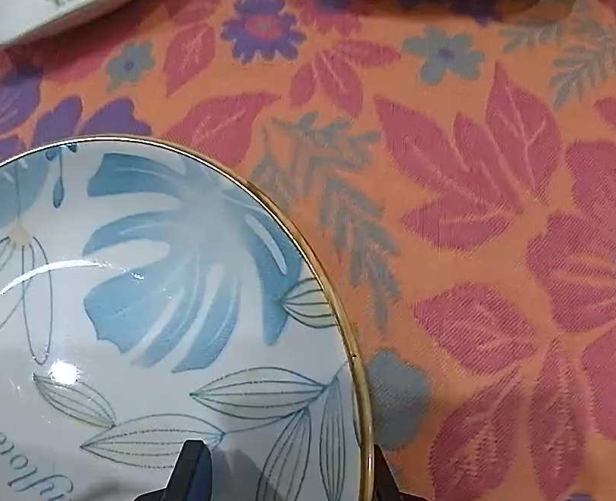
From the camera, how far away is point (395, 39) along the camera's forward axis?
0.189 m

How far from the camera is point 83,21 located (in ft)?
0.664

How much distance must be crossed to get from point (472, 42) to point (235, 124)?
4.32 inches

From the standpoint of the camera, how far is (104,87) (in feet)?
0.667

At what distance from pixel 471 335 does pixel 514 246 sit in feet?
0.116

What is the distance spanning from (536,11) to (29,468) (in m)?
0.289

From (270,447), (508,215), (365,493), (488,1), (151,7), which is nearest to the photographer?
(365,493)

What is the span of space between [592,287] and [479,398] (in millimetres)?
58

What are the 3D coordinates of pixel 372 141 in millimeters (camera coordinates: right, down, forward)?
(24, -41, 171)

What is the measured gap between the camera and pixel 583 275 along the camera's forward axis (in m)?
0.144

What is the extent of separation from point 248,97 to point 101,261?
90 millimetres

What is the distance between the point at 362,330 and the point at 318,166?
0.062 meters

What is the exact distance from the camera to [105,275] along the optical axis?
0.143 m

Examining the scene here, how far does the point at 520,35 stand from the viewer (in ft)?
0.604

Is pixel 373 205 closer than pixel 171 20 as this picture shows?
Yes

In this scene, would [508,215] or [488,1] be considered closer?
[508,215]

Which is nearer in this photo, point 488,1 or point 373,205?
point 373,205

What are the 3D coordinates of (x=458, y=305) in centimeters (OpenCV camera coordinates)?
(4.9, 1.6, 14.6)

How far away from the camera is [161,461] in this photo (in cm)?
11.9

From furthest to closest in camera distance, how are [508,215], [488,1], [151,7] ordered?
[151,7]
[488,1]
[508,215]

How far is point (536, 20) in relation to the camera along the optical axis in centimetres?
18.7

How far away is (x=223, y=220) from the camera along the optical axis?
12.9 centimetres

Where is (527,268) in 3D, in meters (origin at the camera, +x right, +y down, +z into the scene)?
(0.075, 0.004, 0.147)
